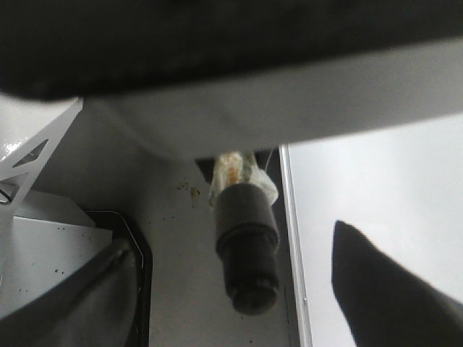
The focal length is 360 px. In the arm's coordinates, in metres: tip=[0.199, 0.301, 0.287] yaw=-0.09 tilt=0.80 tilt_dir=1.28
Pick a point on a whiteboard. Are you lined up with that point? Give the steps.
Whiteboard: at (391, 182)
Where the gripper would land if lowered straight down: (238, 262)
Gap right in the picture ~ 0.215 m
Gap up in the picture ~ 0.121 m
Picture right, in the arm's axes = (cos(yaw), sin(yaw)) = (cos(-0.09), sin(-0.09)) = (0.996, -0.090)
Picture up, in the arm's axes = (-sin(yaw), cos(yaw)) = (0.090, 0.996)
Move = gap right * picture right + gap up * picture up = 0.215 * (0.996, -0.090) + 0.121 * (0.090, 0.996) = (0.225, 0.101) m
New position = tip + move = (0.199, 0.301) + (0.225, 0.101) = (0.424, 0.402) m
Distance to move = sqrt(0.225**2 + 0.101**2) = 0.247 m
Lined up (within 0.02 m)? 0.247 >= 0.02, so no
